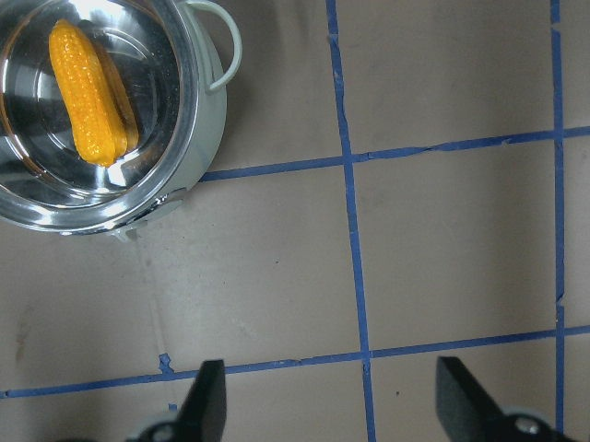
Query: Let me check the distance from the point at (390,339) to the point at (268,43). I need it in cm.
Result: 36.7
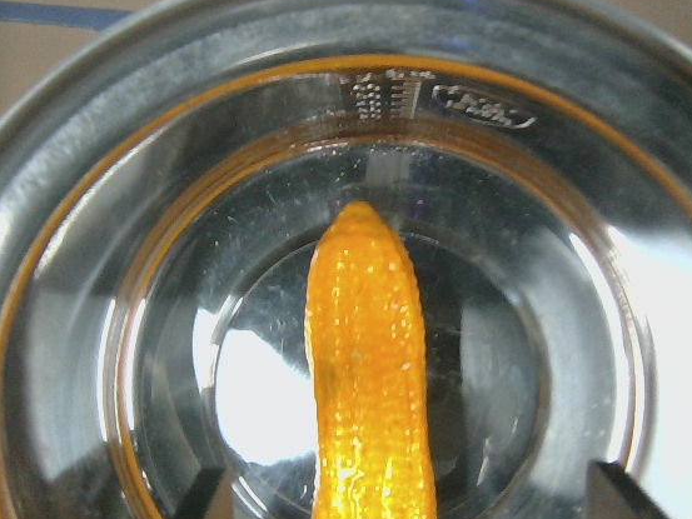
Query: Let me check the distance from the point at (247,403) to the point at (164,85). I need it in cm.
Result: 13.2
